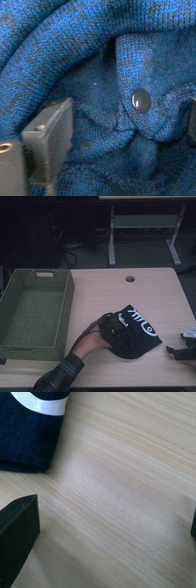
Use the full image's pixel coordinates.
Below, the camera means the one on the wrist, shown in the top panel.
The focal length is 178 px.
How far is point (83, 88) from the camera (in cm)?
9.4
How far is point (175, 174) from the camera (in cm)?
9.6
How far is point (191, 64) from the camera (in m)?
0.10
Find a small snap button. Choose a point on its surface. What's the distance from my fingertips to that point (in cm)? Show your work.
Where the fingertips would meet: at (130, 109), depth ≈ 11.4 cm
Small snap button: at (141, 100), depth ≈ 9.6 cm
Ahead = object depth − fingertip depth = 9.6 − 11.4 = -1.8 cm
Right of the fingertips ≈ 0.5 cm
Down from the fingertips ≈ -0.6 cm
Distance = √(ahead² + right² + down²) = √((-1.8)² + 0.5² + (-0.6)²) = 2.0 cm
